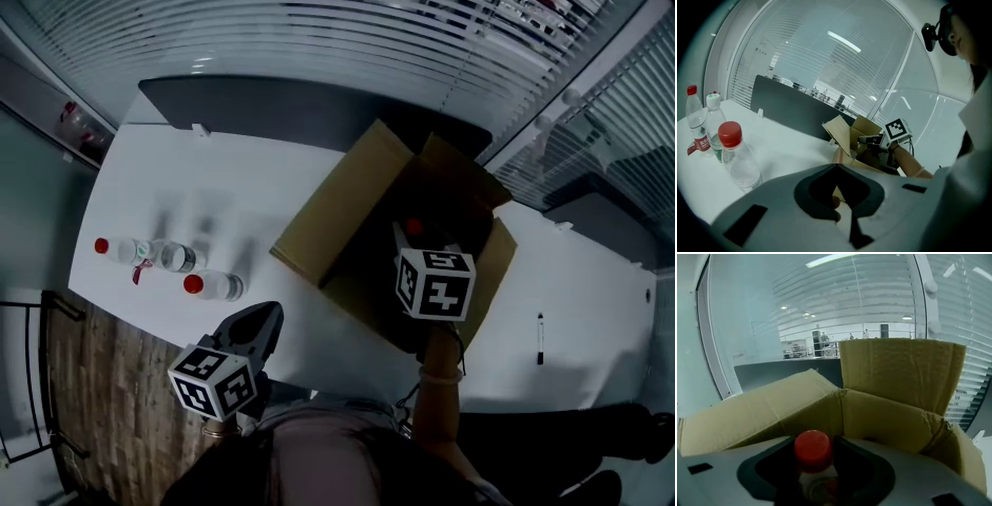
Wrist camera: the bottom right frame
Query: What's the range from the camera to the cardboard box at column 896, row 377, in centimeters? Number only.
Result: 13.5
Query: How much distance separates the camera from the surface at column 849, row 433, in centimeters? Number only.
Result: 22.4
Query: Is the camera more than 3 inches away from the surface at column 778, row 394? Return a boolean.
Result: True
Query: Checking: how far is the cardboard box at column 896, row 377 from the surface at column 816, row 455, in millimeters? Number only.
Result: 134
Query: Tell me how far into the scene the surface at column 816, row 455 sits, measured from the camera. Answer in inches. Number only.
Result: 2.8
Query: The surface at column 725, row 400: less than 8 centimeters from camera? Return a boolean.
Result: False
